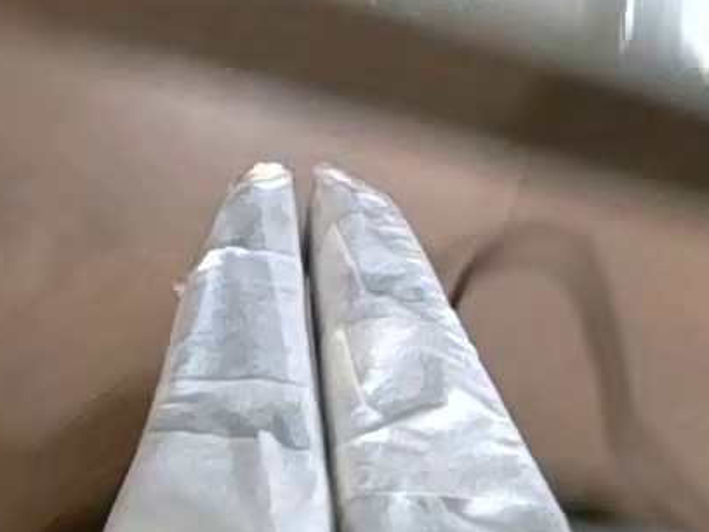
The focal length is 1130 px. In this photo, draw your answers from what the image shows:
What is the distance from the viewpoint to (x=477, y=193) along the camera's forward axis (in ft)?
2.874

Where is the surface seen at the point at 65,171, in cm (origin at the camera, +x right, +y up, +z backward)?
(-20.4, 6.7, -77.6)

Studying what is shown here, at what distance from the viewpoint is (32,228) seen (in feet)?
2.554

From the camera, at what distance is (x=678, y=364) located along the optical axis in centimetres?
96.7

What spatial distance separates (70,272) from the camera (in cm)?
79.4

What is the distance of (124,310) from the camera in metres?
0.814

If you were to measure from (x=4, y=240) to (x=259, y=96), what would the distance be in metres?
0.209

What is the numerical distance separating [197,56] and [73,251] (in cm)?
16.4

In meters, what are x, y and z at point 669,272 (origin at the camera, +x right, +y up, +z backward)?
(0.248, -0.005, -0.943)

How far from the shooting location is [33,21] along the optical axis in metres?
0.745

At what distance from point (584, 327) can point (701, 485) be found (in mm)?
189

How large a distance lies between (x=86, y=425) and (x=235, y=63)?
0.288m

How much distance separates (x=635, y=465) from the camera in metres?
0.978

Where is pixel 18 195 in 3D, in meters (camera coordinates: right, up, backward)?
(-0.236, 0.049, -0.770)

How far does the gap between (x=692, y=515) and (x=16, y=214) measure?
2.043 feet

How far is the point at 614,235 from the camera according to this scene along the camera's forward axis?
92.0 cm

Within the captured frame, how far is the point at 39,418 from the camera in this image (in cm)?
81.5
